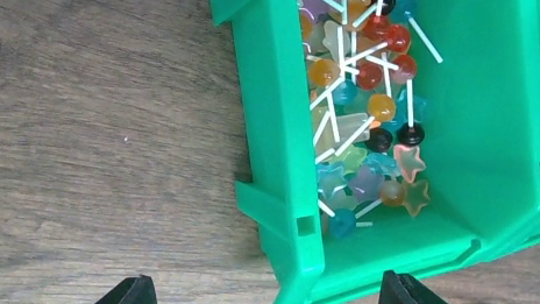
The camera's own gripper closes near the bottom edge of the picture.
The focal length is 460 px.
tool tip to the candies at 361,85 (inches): 6.4
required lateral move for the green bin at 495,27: right
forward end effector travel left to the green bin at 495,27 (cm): 12.8
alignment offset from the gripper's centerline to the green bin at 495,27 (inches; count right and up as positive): [3.9, 1.2]
